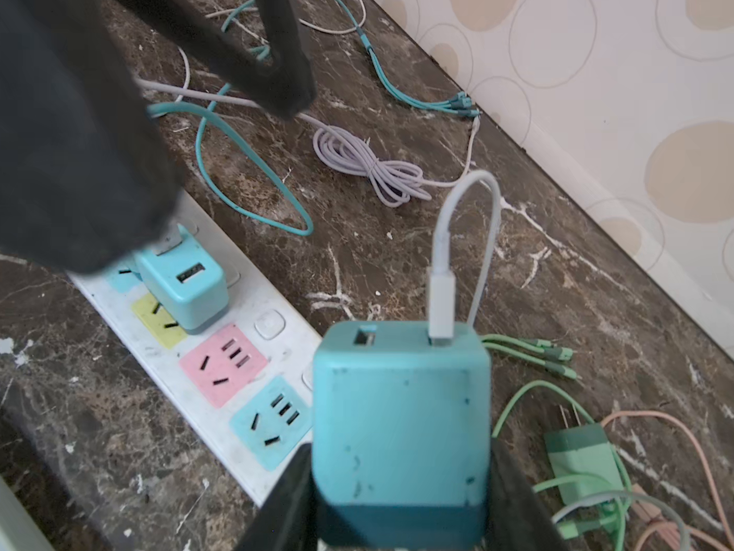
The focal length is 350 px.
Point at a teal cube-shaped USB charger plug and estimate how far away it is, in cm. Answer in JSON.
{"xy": [402, 393], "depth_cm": 7.5}
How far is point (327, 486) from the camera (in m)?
0.078
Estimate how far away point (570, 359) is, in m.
0.316
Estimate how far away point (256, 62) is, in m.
0.107
